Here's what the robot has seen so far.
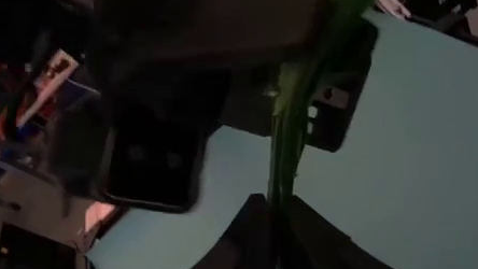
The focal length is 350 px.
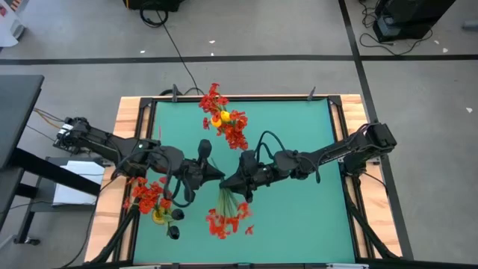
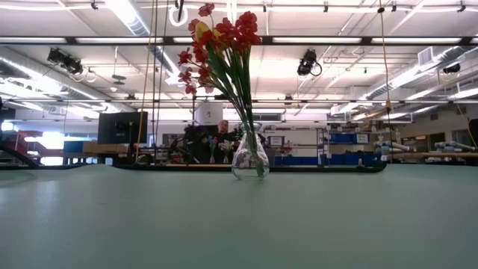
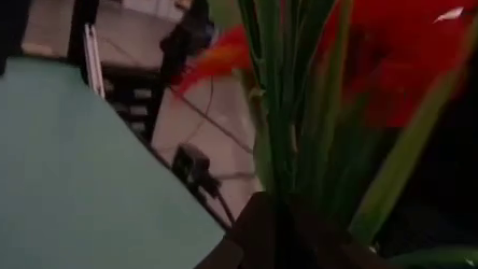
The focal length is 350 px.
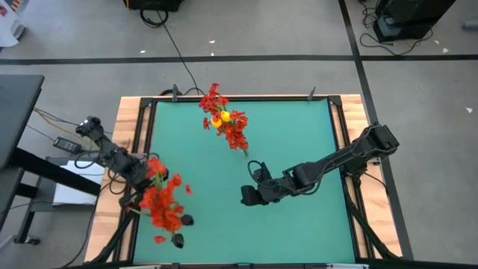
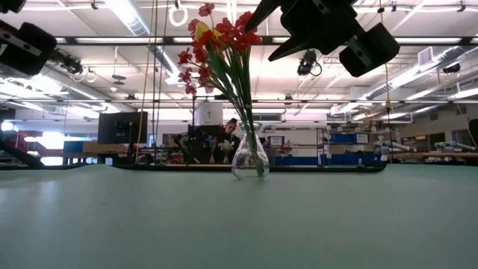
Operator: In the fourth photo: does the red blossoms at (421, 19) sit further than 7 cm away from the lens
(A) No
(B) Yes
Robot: B
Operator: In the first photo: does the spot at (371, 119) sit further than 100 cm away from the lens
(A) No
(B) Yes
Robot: A
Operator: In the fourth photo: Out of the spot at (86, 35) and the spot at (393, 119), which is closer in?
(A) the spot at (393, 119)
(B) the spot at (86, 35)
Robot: A
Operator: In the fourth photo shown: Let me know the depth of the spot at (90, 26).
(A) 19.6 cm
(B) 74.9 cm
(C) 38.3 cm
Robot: B
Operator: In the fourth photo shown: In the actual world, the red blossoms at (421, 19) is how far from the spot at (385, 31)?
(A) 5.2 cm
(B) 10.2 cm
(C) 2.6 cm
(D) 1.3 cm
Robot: D
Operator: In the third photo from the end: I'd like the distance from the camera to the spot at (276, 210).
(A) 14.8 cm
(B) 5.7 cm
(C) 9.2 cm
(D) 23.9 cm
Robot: C
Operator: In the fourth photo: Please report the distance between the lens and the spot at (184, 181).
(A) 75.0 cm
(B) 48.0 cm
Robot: B
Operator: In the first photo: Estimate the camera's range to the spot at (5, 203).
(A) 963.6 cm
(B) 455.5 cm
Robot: B
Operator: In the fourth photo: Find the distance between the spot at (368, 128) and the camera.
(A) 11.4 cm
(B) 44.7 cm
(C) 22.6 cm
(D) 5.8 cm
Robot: A
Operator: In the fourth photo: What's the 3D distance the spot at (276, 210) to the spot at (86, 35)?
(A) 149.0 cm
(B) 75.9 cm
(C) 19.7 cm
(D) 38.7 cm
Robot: B
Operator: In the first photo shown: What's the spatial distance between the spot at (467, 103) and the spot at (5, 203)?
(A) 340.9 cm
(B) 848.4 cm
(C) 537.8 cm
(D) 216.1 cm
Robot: C
